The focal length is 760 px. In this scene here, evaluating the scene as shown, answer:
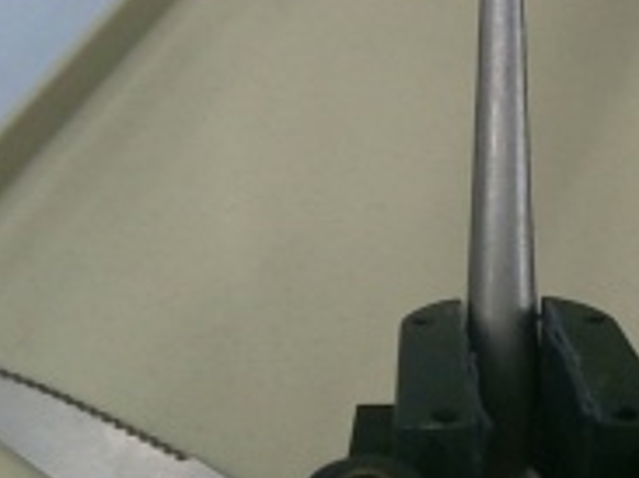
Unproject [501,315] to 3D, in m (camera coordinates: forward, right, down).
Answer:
(0.093, 0.023, 0.010)

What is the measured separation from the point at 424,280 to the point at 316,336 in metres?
0.031

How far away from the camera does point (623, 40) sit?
0.221 meters

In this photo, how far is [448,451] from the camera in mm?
71

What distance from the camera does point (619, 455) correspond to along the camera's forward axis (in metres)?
0.067

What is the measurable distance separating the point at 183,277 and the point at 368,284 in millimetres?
44

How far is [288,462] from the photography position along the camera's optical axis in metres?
0.170

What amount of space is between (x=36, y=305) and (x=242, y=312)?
4.7 centimetres

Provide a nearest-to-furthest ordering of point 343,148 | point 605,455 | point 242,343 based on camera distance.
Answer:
point 605,455
point 242,343
point 343,148

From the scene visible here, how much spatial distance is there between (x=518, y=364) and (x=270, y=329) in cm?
10.0

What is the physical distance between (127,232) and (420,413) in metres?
0.133

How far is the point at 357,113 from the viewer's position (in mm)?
209

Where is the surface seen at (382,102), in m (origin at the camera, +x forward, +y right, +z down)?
(0.211, 0.018, -0.037)

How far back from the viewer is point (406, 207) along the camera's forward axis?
0.198 m

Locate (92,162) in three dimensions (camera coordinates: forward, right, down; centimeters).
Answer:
(20.3, -5.5, -1.9)

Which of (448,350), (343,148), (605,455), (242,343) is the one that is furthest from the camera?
(343,148)

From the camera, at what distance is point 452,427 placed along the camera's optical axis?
0.235 ft

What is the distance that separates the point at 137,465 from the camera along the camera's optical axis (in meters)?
0.170

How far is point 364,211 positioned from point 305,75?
0.044 m

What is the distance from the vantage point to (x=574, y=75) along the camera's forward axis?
0.216m

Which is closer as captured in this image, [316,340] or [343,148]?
[316,340]

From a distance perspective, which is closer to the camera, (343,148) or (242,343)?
(242,343)

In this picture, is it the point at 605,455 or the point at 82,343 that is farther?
the point at 82,343
